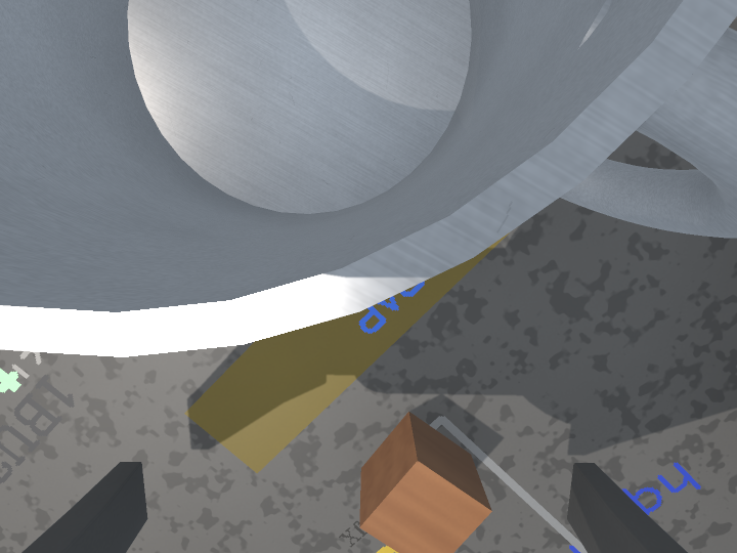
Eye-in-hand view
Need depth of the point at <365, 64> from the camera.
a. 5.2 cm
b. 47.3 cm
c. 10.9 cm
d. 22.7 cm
c
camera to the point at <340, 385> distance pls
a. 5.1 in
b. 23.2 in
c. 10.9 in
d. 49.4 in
a
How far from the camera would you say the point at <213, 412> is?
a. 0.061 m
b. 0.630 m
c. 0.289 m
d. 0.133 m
d
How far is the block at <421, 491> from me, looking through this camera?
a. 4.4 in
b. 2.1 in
a
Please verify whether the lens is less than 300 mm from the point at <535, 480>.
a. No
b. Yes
b
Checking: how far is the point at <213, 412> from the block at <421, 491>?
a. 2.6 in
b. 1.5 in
a
